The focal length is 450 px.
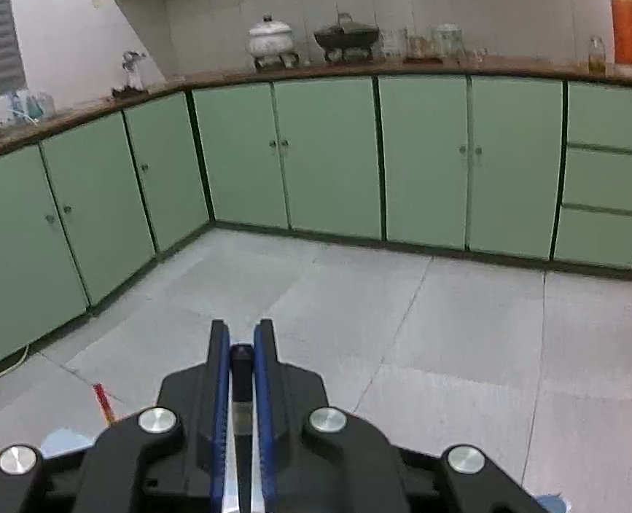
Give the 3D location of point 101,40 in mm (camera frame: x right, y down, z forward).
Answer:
(-1157, -1202, 2057)

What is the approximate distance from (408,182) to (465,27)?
840mm

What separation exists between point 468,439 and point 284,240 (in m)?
1.371

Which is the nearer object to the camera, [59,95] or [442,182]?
[442,182]

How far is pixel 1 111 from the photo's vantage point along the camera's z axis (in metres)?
1.612

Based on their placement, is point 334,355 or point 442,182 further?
point 442,182

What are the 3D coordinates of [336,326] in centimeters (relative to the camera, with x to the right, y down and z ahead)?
(7.4, 24.1, 154.6)

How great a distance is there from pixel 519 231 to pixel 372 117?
745mm

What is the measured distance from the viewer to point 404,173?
1771 millimetres

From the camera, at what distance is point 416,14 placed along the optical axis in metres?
1.898

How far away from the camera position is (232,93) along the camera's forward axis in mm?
1930

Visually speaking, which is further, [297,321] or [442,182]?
[442,182]

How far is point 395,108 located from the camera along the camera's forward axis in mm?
1656

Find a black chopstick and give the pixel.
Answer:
[242,447]

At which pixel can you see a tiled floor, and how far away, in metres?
(495, 331), 1.428 metres

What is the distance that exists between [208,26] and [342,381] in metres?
2.180

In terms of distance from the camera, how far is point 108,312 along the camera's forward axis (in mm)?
1699

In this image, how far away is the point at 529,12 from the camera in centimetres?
166.5

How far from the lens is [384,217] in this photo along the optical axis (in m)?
1.916
